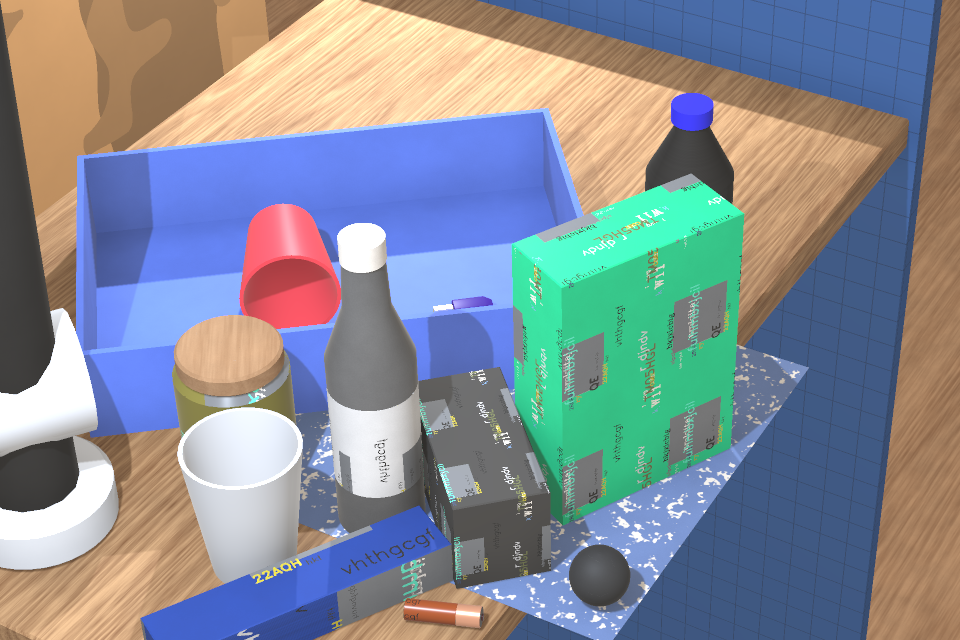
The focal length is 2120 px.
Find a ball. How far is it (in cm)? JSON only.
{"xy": [599, 575], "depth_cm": 134.9}
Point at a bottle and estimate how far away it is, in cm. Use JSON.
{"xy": [372, 390], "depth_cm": 134.8}
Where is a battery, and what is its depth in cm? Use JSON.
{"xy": [443, 613], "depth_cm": 135.7}
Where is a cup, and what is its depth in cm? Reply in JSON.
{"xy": [248, 512], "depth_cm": 134.2}
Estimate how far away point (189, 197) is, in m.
1.715
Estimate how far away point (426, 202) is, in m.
1.744
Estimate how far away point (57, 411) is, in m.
1.360
